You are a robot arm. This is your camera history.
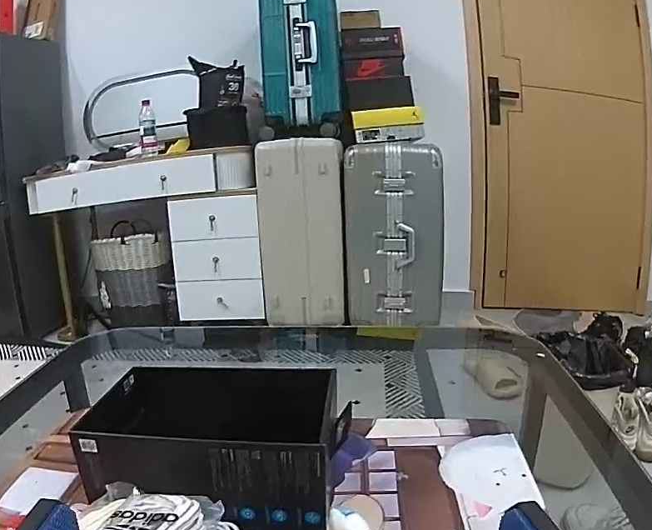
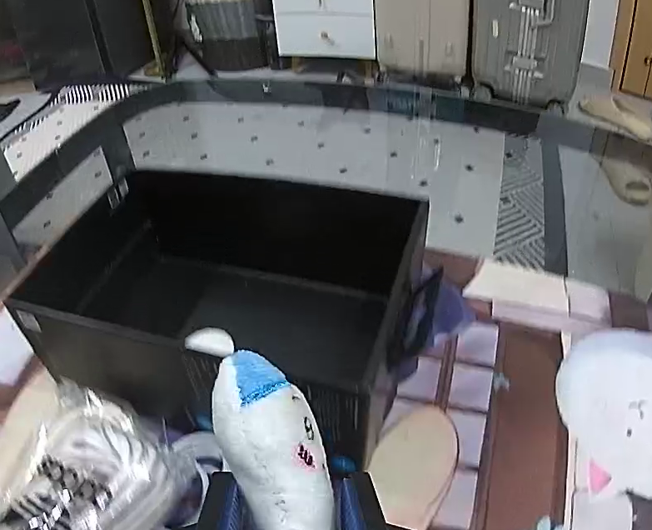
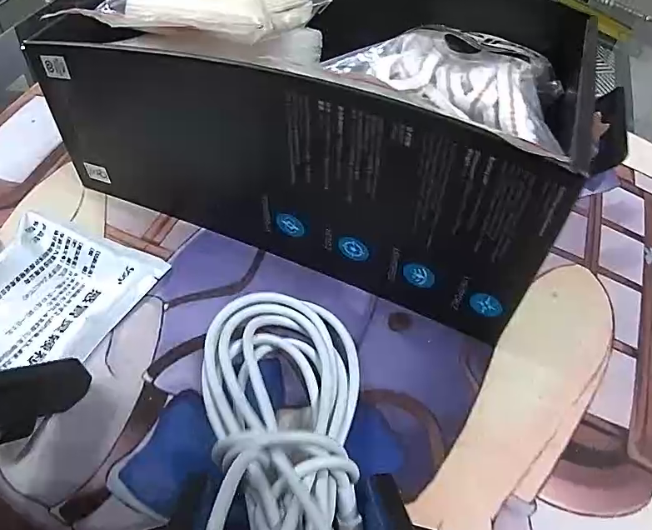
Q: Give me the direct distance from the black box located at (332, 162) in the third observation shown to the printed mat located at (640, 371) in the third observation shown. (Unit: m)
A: 0.13 meters
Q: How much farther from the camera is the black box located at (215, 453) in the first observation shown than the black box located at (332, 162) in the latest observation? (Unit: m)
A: 0.16 meters
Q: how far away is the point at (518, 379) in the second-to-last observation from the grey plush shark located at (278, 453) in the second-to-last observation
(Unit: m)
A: 0.19 meters
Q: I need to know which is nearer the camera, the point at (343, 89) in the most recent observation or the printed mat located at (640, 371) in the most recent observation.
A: the point at (343, 89) in the most recent observation
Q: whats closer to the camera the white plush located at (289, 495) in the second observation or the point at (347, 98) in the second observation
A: the white plush located at (289, 495) in the second observation
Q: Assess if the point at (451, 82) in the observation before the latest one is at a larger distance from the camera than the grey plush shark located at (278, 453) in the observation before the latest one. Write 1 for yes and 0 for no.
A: 1
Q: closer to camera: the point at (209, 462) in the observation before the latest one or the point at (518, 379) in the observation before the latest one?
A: the point at (209, 462) in the observation before the latest one
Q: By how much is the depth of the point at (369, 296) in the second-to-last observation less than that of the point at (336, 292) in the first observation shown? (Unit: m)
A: 1.56 meters
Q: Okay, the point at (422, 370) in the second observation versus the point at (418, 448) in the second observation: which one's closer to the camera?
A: the point at (418, 448) in the second observation
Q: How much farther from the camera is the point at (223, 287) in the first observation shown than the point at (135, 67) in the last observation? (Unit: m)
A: 1.75 meters
